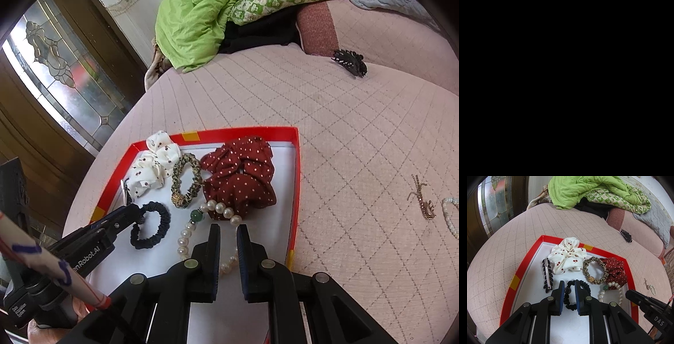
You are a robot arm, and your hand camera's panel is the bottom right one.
**Question:** Checking: how far is point x=515, y=218 from my camera right now?
**Answer:** 30.7 centimetres

**Question:** Find the difference in distance from the camera, point x=603, y=242 versus the pink quilted bed cover near x=506, y=253.
**Answer:** 11.6 centimetres

**Question:** what is distance of the shallow red-rimmed white tray near x=525, y=266 to the camera
**Answer:** 14.5 centimetres

**Question:** Point x=543, y=302: less than 3.5 centimetres from camera? Write 1 for yes and 0 for no.
**Answer:** 0

**Question:** Depth of point x=617, y=235 from the viewer?
**Answer:** 38.5 centimetres

**Question:** the depth at point x=571, y=262?
**Answer:** 13.7 centimetres

**Question:** please estimate depth for point x=630, y=229
**Answer:** 43.1 centimetres

